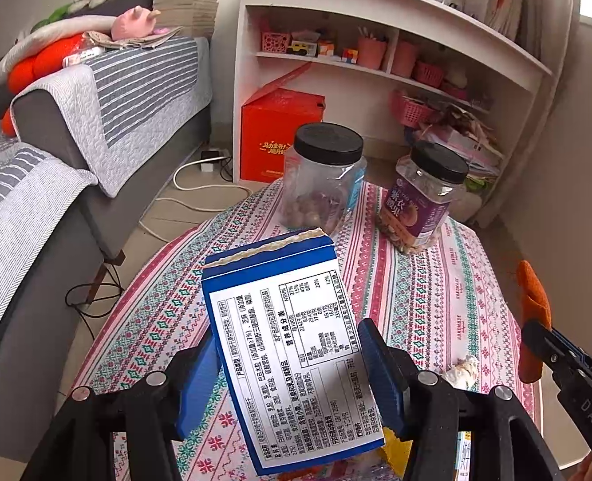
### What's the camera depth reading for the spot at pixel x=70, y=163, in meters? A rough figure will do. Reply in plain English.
About 0.38 m from the camera.

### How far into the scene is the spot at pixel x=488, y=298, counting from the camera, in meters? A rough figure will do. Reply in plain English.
0.37 m, roughly.

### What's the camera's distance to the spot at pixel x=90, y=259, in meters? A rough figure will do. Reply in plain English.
Depth: 0.52 m.

